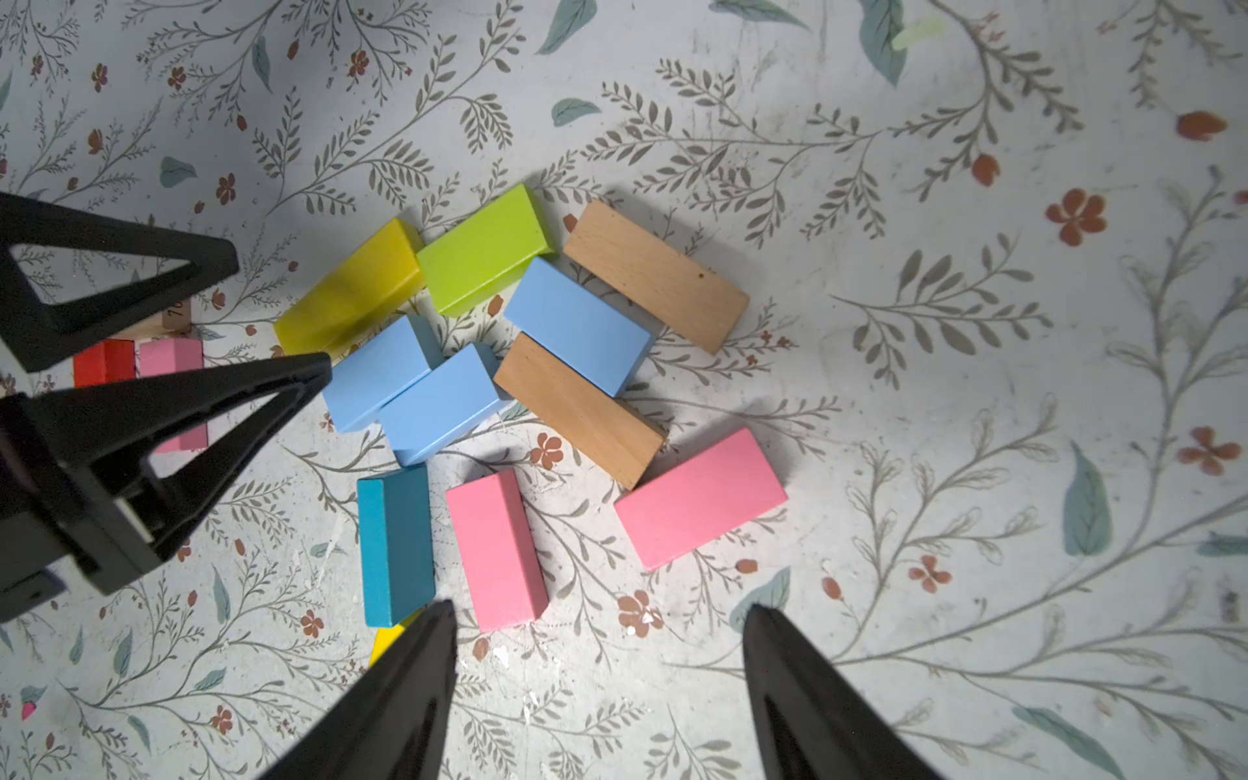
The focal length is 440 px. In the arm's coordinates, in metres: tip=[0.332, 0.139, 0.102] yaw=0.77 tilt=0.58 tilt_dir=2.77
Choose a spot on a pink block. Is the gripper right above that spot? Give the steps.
Pink block: pixel (721, 489)
Where the gripper would land: (662, 534)
Error right in the picture: about 0.022 m
Error up in the picture: about 0.017 m
Picture right, in the arm's axes = (cos(yaw), sin(yaw)) = (cos(0.77), sin(0.77)) = (0.718, 0.696)
Picture up, in the arm's axes = (-sin(yaw), cos(yaw)) = (-0.696, 0.718)
Move = error right * picture right + error up * picture up = 0.022 * (0.718, 0.696) + 0.017 * (-0.696, 0.718) = (0.004, 0.028) m
Target = tip + move = (0.332, 0.139) + (0.004, 0.028) = (0.336, 0.167) m
Length of the move = sqrt(0.004^2 + 0.028^2) = 0.028 m
Lined up (within 0.02 m)? 0.028 >= 0.02, so no
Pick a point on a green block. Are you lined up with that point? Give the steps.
Green block: pixel (478, 258)
Where the gripper would land: (662, 534)
Error right in the picture: about -0.082 m
Error up in the picture: about 0.108 m
Picture right, in the arm's axes = (cos(yaw), sin(yaw)) = (cos(0.77), sin(0.77)) = (0.718, 0.696)
Picture up, in the arm's axes = (-sin(yaw), cos(yaw)) = (-0.696, 0.718)
Move = error right * picture right + error up * picture up = -0.082 * (0.718, 0.696) + 0.108 * (-0.696, 0.718) = (-0.134, 0.020) m
Target = tip + move = (0.332, 0.139) + (-0.134, 0.020) = (0.198, 0.159) m
Length of the move = sqrt((-0.134)^2 + 0.020^2) = 0.135 m
Lined up (within 0.02 m)? 0.135 >= 0.02, so no
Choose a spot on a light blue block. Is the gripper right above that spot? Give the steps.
Light blue block: pixel (565, 318)
Where the gripper would land: (662, 534)
Error right in the picture: about -0.040 m
Error up in the picture: about 0.081 m
Picture right, in the arm's axes = (cos(yaw), sin(yaw)) = (cos(0.77), sin(0.77)) = (0.718, 0.696)
Picture up, in the arm's axes = (-sin(yaw), cos(yaw)) = (-0.696, 0.718)
Move = error right * picture right + error up * picture up = -0.040 * (0.718, 0.696) + 0.081 * (-0.696, 0.718) = (-0.085, 0.030) m
Target = tip + move = (0.332, 0.139) + (-0.085, 0.030) = (0.247, 0.169) m
Length of the move = sqrt((-0.085)^2 + 0.030^2) = 0.090 m
Lined up (within 0.02 m)? 0.090 >= 0.02, so no
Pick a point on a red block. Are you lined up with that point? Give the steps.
Red block: pixel (101, 364)
Where the gripper would land: (662, 534)
Error right in the picture: about -0.338 m
Error up in the picture: about 0.069 m
Picture right, in the arm's axes = (cos(yaw), sin(yaw)) = (cos(0.77), sin(0.77)) = (0.718, 0.696)
Picture up, in the arm's axes = (-sin(yaw), cos(yaw)) = (-0.696, 0.718)
Move = error right * picture right + error up * picture up = -0.338 * (0.718, 0.696) + 0.069 * (-0.696, 0.718) = (-0.291, -0.186) m
Target = tip + move = (0.332, 0.139) + (-0.291, -0.186) = (0.041, -0.047) m
Length of the move = sqrt((-0.291)^2 + (-0.186)^2) = 0.345 m
Lined up (within 0.02 m)? 0.345 >= 0.02, so no
